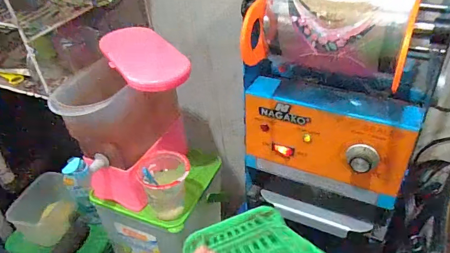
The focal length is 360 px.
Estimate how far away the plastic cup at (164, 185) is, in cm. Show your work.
Opposite edges: (164, 150), (164, 220)
Actual size ≈ 12.7 cm
Apparent size = 220 − 150 = 70 px
Depth = focal length × actual size / apparent size = 360 × 12.7 / 70 = 65.3 cm
